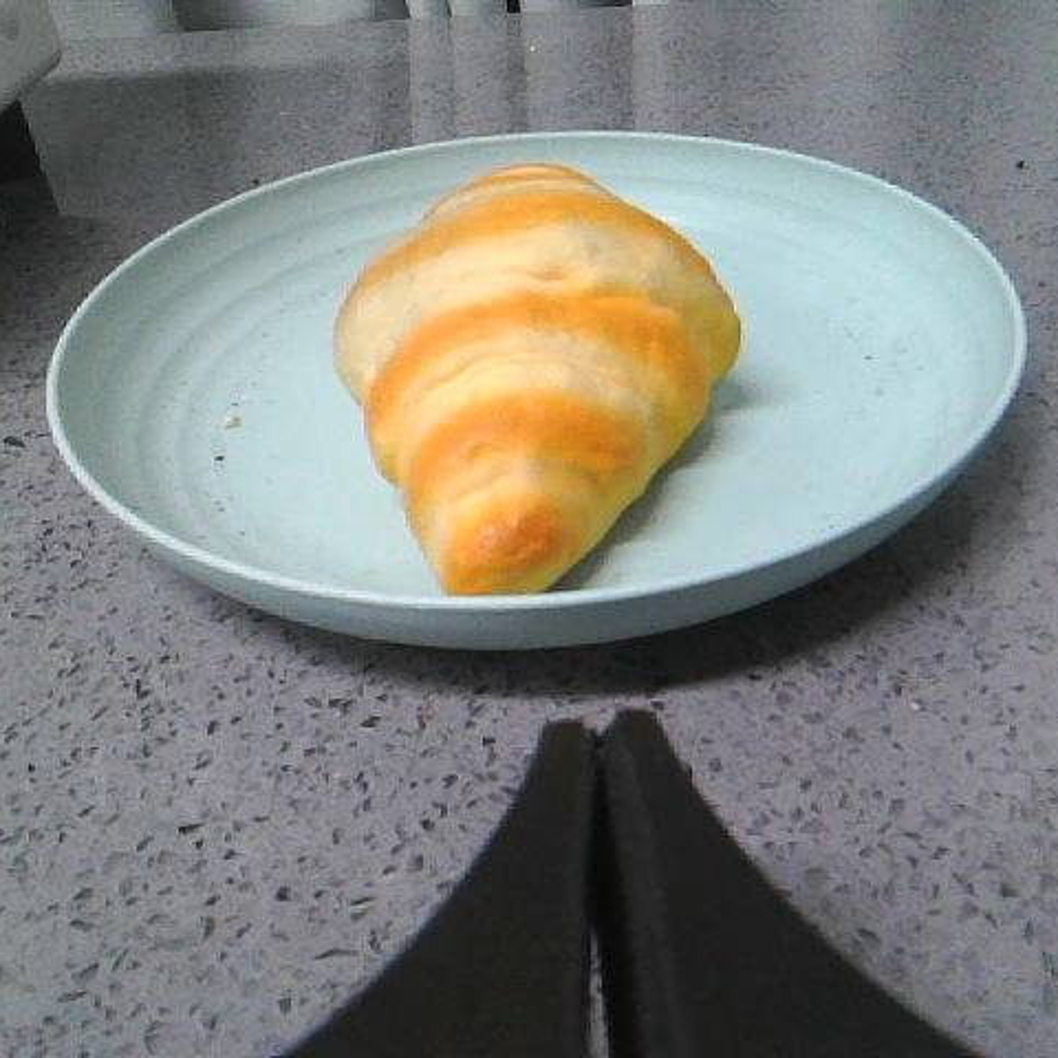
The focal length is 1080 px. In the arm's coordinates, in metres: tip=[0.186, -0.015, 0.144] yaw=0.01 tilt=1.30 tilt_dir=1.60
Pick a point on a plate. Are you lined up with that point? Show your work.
Plate: at (203, 417)
Spot straight below the gripper: (633, 995)
Error right in the image: about -0.092 m
Error up in the image: about 0.136 m
Image right, in the arm's axes = (cos(yaw), sin(yaw)) = (cos(0.01), sin(0.01)) = (1.000, 0.010)
Image up, in the arm's axes = (-sin(yaw), cos(yaw)) = (-0.010, 1.000)
Move = error right * image right + error up * image up = -0.092 * (1.000, 0.010) + 0.136 * (-0.010, 1.000) = (-0.093, 0.135) m
New position = tip + move = (0.186, -0.015) + (-0.093, 0.135) = (0.093, 0.120) m
Length of the move = sqrt((-0.093)^2 + 0.135^2) = 0.164 m
Lined up (within 0.02 m)? 0.164 >= 0.02, so no
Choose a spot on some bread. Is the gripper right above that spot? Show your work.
Bread: at (536, 342)
Spot straight below the gripper: (633, 995)
Error right in the image: about -0.012 m
Error up in the image: about 0.100 m
Image right, in the arm's axes = (cos(yaw), sin(yaw)) = (cos(0.01), sin(0.01)) = (1.000, 0.010)
Image up, in the arm's axes = (-sin(yaw), cos(yaw)) = (-0.010, 1.000)
Move = error right * image right + error up * image up = -0.012 * (1.000, 0.010) + 0.100 * (-0.010, 1.000) = (-0.013, 0.100) m
New position = tip + move = (0.186, -0.015) + (-0.013, 0.100) = (0.173, 0.085) m
Length of the move = sqrt((-0.013)^2 + 0.100^2) = 0.101 m
Lined up (within 0.02 m)? 0.101 >= 0.02, so no
